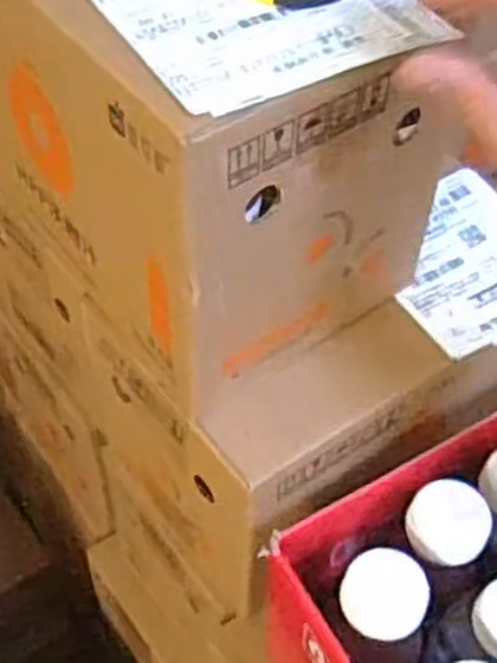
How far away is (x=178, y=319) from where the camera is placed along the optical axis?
1.414ft

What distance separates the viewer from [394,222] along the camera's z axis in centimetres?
48.5

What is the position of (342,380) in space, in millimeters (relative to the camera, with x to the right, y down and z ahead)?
(52, 28, 508)

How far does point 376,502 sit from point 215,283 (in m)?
0.153

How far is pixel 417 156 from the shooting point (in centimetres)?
45.3

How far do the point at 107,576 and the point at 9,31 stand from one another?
0.534 metres

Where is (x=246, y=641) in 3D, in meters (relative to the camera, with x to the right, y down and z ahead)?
(-0.002, 0.201, 0.583)

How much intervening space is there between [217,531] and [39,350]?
0.248 m

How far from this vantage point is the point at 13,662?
122.6 cm

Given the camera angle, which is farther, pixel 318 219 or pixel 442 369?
pixel 442 369

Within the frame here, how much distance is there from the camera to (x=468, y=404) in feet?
1.926

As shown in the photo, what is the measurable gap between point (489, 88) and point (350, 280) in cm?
17.9

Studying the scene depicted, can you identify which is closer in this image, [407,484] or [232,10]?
[232,10]

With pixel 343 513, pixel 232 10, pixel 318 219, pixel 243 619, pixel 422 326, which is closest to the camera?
pixel 232 10

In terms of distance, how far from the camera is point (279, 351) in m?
0.491

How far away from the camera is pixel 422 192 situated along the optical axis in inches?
19.10

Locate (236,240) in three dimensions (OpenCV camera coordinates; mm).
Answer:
(-5, -40, 397)

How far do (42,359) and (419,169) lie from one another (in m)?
0.371

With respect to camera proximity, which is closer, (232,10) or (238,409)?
(232,10)

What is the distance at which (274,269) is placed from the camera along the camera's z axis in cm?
43.3

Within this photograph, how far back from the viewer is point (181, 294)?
0.416 m

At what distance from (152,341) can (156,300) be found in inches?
1.48

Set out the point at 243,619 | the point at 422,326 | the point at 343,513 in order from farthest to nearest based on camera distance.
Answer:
the point at 243,619 → the point at 422,326 → the point at 343,513
